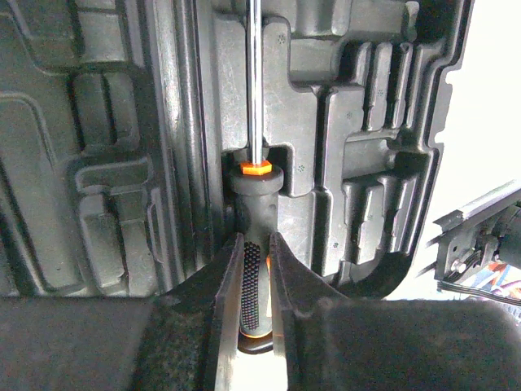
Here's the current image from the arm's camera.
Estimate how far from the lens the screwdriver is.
12.7 centimetres

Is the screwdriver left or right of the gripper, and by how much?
0.1 centimetres right

